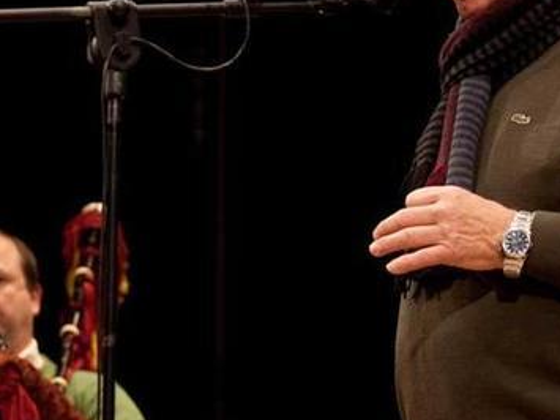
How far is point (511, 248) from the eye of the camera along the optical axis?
395 centimetres

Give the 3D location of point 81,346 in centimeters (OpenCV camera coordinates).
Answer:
(-46, 32, 803)

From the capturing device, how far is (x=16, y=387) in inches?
271

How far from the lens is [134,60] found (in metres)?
4.91

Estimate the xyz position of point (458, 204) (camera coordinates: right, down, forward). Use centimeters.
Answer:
(21, -1, 401)

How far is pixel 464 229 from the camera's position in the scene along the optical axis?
157 inches

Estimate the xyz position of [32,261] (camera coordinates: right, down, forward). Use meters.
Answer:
(-0.59, 0.12, 8.16)

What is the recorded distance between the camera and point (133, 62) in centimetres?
492

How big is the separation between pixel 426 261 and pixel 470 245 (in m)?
0.06

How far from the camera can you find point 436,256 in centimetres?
400

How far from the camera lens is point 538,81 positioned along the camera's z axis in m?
4.29

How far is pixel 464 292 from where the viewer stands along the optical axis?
4148 mm

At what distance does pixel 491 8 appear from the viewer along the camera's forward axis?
4400 mm

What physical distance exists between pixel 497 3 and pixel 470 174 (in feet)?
0.86
